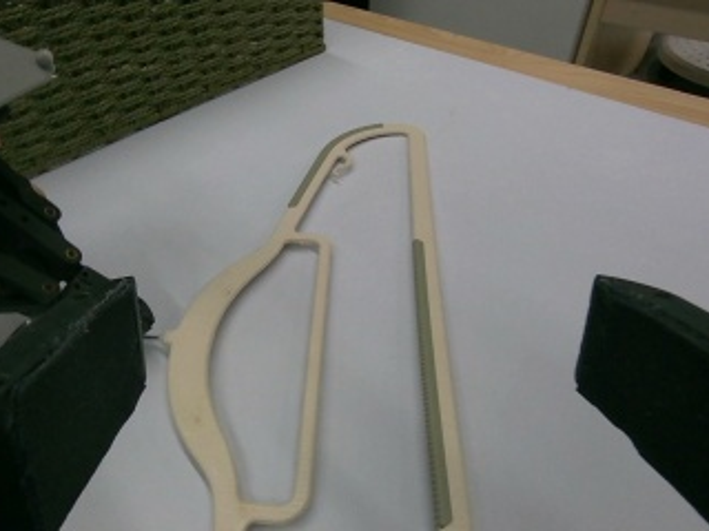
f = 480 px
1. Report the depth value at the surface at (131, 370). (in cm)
8.2 centimeters
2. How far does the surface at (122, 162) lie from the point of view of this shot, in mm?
344 millimeters
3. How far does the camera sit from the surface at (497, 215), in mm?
294 millimeters
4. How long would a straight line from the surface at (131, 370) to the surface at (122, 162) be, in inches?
12.1 inches
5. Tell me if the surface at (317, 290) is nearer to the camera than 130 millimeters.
No
